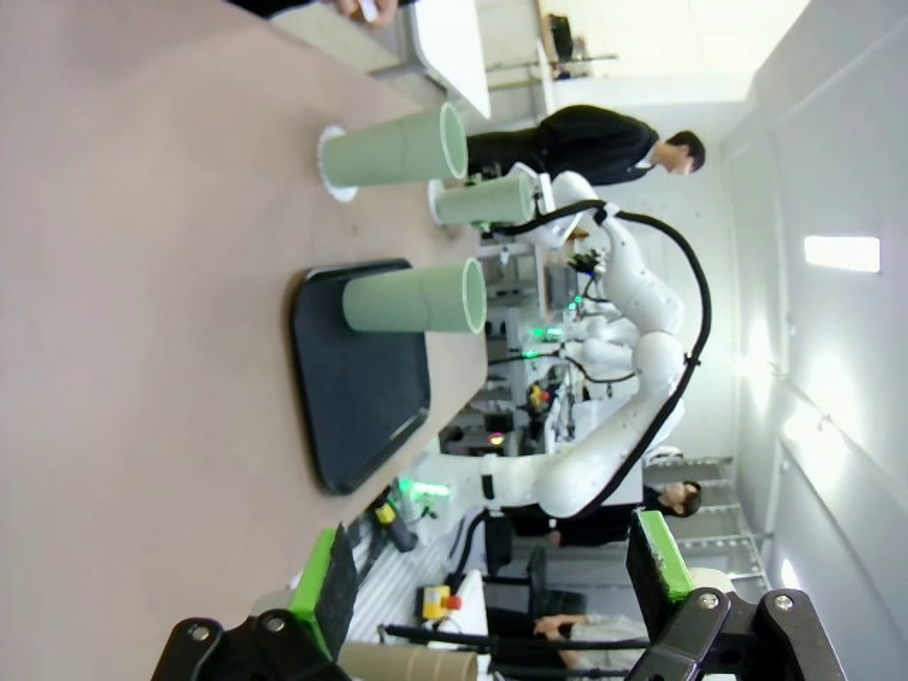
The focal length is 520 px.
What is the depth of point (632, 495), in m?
2.308
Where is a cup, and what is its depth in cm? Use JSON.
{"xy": [430, 298], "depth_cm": 57.4}
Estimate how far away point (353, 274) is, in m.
0.649
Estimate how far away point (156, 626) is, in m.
0.315
